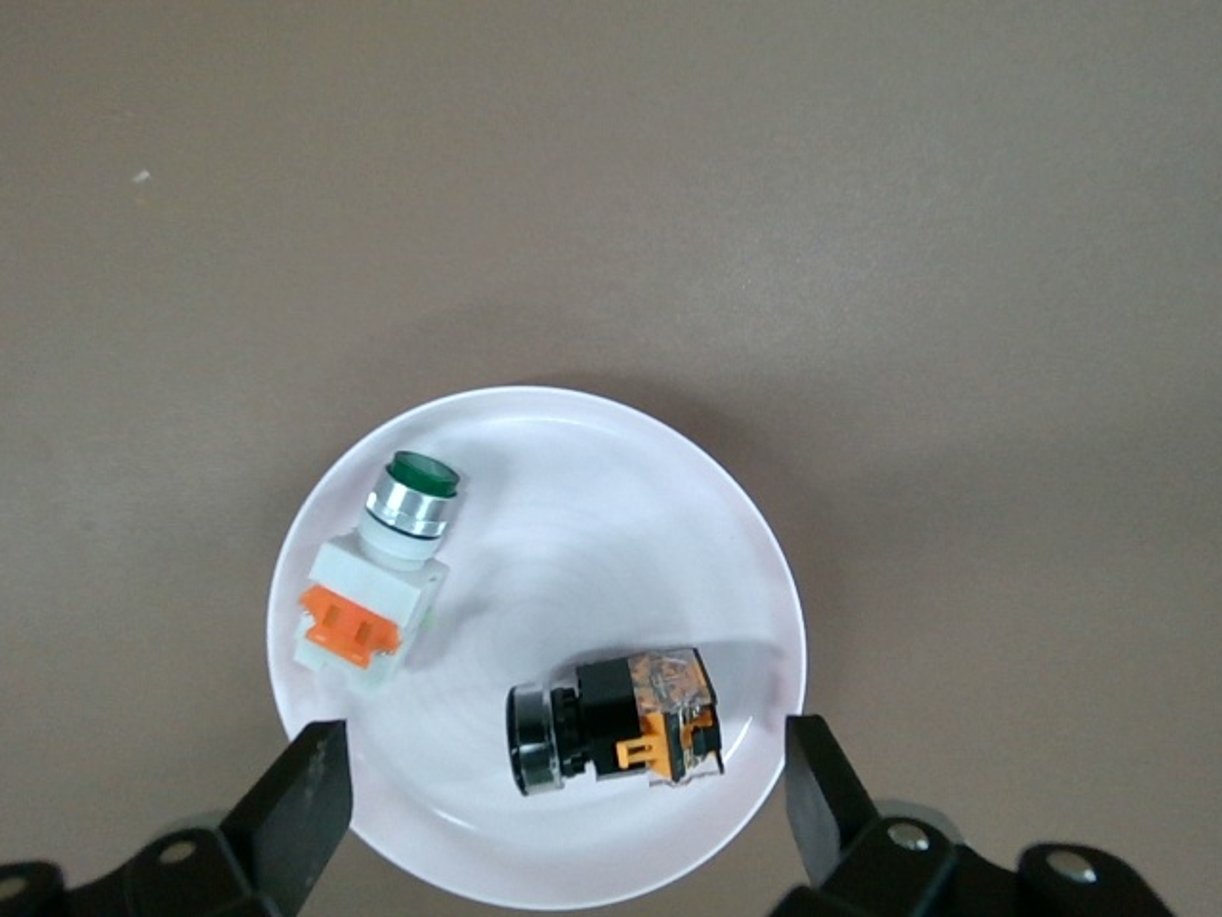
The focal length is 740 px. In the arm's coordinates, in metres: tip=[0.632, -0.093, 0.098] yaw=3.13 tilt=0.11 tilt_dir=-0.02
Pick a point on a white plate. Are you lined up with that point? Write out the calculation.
White plate: pixel (600, 539)
Spot straight below the gripper: (612, 598)
Offset right in the image ≈ -0.004 m
Offset up in the image ≈ 0.022 m
Image right, in the arm's axes = (cos(yaw), sin(yaw)) = (cos(3.13), sin(3.13)) = (-1.000, 0.012)
Image up, in the arm's axes = (-sin(yaw), cos(yaw)) = (-0.012, -1.000)
Move = offset right · image right + offset up · image up = -0.004 · (-1.000, 0.012) + 0.022 · (-0.012, -1.000) = (0.004, -0.022) m
Goal = tip + move = (0.632, -0.093) + (0.004, -0.022) = (0.636, -0.115) m
Distance to move = √(0.004² + (-0.022)²) = 0.022 m
Lined up (within 0.02 m)? 0.022 ≥ 0.02, so no
